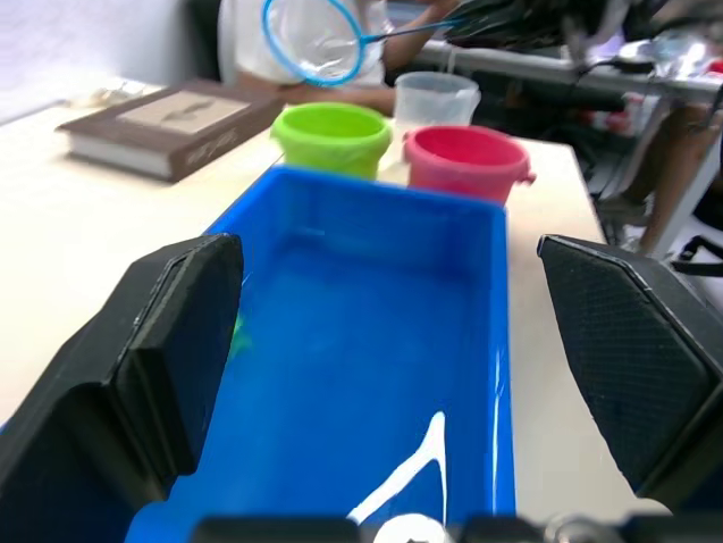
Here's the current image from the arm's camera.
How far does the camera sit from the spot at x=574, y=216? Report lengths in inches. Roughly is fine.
19 in
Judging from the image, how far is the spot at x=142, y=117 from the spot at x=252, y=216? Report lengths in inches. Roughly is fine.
14 in
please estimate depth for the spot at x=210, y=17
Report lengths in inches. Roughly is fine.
36 in
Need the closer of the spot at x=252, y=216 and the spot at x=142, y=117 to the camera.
the spot at x=252, y=216
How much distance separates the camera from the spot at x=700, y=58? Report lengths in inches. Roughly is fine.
43 in
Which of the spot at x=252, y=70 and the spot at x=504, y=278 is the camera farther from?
the spot at x=252, y=70
